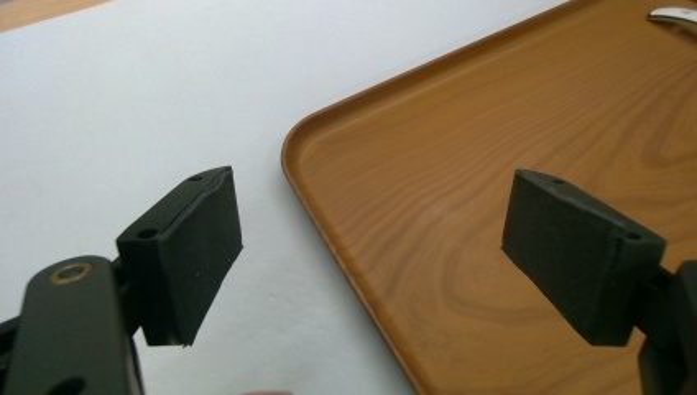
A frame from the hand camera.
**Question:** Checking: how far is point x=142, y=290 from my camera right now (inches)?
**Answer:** About 2.9in

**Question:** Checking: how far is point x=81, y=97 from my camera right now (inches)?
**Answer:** About 9.6in

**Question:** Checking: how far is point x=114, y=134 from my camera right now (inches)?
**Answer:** About 8.9in

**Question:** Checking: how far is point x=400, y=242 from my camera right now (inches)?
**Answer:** About 7.1in

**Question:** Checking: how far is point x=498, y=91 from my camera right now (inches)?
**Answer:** About 9.1in

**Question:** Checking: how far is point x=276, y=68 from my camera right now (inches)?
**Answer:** About 10.0in

